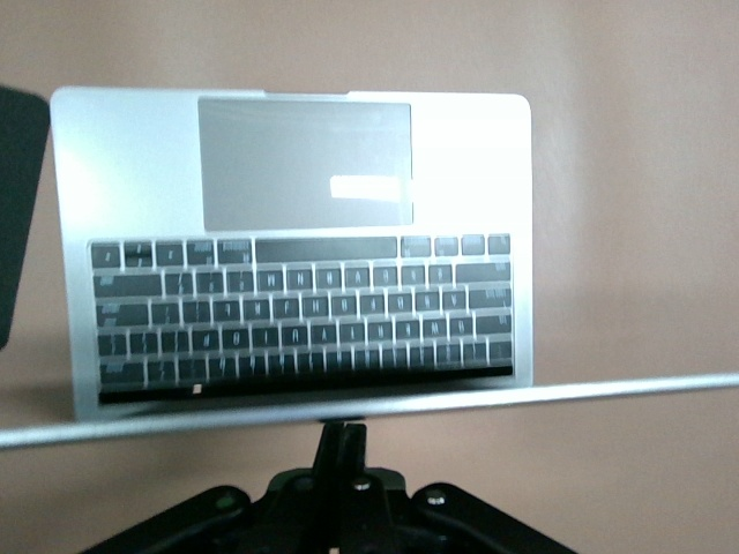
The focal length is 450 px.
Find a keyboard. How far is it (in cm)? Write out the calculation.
Location: (252, 314)
Endpoints: (97, 322), (510, 296)
Apparent size = √((510 − 97)² + (322 − 296)²) = 414 px
Actual size ≈ 27.0 cm
Depth = focal length × actual size ÷ apparent size = 450 × 27.0 ÷ 414 = 29.3 cm
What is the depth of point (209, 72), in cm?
28.1
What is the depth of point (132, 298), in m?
0.277
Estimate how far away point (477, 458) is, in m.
0.320
